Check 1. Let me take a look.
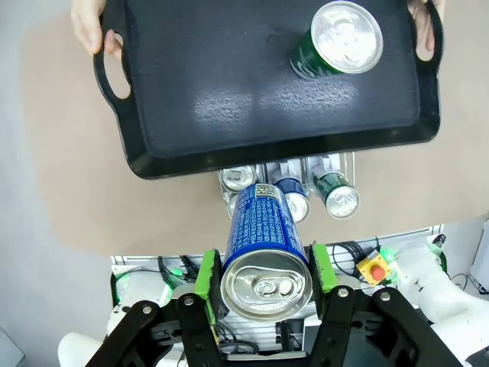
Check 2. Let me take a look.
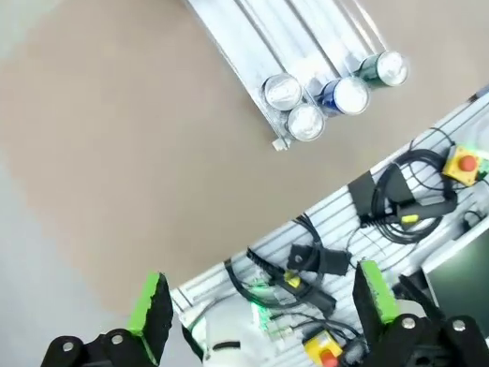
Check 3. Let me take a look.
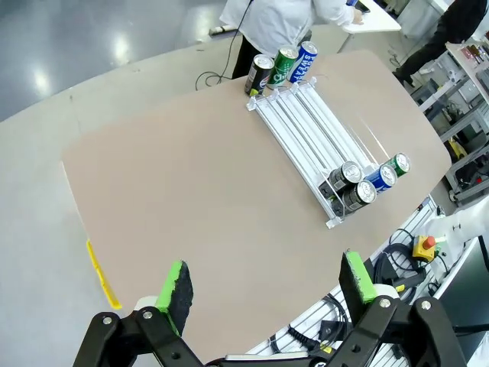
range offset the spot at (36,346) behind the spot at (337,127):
199 millimeters
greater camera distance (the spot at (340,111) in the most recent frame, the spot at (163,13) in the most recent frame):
The spot at (163,13) in the most recent frame
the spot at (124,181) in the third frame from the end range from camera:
555 millimeters
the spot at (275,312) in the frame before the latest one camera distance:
776 millimeters
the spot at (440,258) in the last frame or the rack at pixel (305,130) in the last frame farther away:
The spot at (440,258) in the last frame
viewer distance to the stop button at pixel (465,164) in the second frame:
647 millimeters
